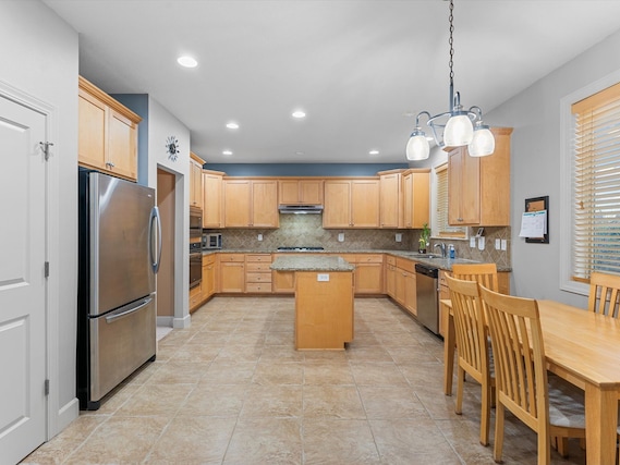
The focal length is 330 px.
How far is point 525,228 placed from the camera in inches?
133

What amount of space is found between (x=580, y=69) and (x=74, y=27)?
3915 mm

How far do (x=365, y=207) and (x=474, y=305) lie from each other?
191 inches

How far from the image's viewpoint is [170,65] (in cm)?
283

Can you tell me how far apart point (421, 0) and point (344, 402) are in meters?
2.81

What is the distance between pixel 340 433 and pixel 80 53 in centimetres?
351

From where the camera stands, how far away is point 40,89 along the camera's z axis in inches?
77.6

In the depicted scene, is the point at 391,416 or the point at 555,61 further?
the point at 555,61

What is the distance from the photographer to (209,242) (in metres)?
6.60

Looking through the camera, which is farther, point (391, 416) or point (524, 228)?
point (524, 228)

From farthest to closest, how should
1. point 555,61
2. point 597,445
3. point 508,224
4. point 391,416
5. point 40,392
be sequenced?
1. point 508,224
2. point 555,61
3. point 391,416
4. point 40,392
5. point 597,445

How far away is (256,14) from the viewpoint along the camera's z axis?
217cm

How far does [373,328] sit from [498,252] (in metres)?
1.82

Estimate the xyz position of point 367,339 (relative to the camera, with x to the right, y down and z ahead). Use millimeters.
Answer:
(702, 1314, 4096)

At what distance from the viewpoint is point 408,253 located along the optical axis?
6161mm

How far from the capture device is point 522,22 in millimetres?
2320

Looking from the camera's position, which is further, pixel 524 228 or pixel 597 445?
pixel 524 228

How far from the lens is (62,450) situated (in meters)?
1.94

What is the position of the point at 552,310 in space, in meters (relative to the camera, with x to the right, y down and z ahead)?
(1.72, 0.56, 2.42)

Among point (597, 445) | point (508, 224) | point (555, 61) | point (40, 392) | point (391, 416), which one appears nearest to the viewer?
point (597, 445)

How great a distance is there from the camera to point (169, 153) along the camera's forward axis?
13.0ft

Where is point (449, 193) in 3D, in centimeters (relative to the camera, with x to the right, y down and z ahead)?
(179, -50, 435)

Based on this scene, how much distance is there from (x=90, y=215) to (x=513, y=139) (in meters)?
4.08
